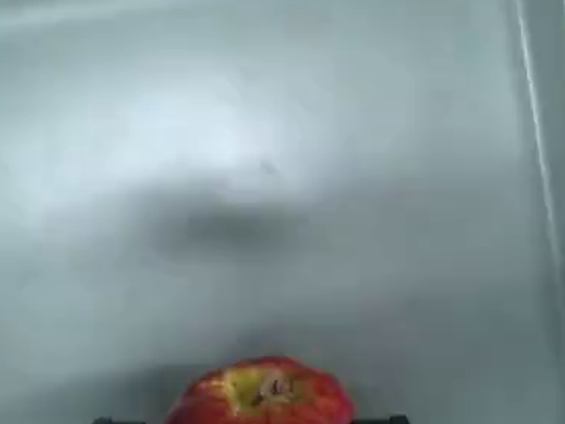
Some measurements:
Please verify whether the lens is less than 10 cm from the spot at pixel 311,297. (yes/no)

no

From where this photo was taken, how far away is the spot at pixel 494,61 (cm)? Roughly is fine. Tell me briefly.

The range from the camera to the spot at pixel 494,61 is 23 cm.

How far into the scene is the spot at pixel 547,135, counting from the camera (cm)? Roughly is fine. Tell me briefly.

The depth of the spot at pixel 547,135 is 23 cm.

